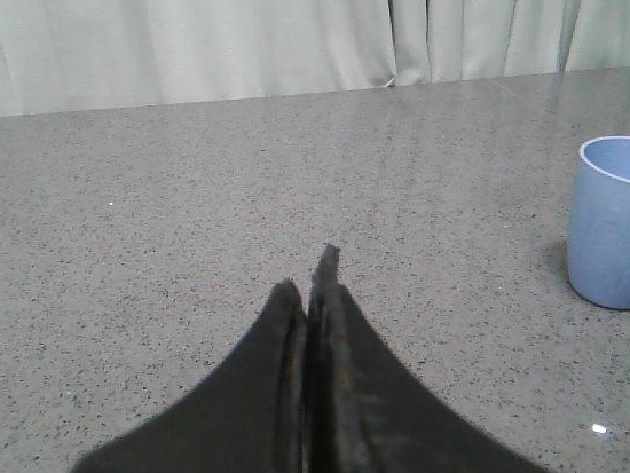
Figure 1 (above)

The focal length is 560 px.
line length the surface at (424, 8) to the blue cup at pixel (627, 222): 53.8 centimeters
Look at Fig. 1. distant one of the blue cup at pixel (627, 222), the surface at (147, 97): the surface at (147, 97)
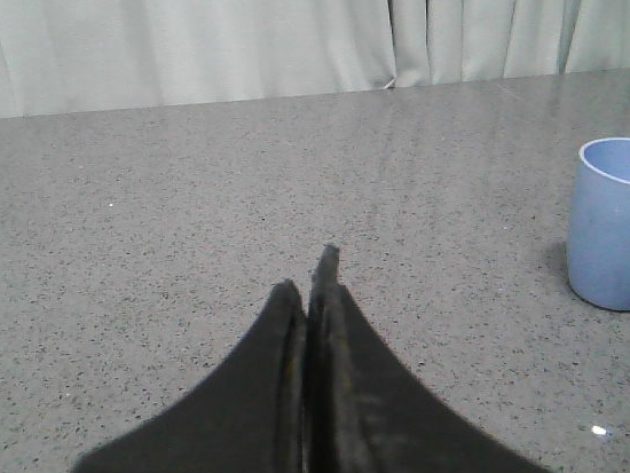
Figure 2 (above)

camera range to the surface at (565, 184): 56.9 centimeters
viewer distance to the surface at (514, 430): 32.3 centimeters
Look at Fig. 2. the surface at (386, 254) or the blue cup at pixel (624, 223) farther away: the surface at (386, 254)
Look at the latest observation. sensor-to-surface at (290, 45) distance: 77.8 centimeters
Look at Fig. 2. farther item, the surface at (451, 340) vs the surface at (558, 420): the surface at (451, 340)
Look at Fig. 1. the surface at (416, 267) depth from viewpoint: 45.1 centimeters
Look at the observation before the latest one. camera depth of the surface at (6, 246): 48.5 centimeters
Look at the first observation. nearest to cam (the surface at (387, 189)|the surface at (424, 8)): the surface at (387, 189)
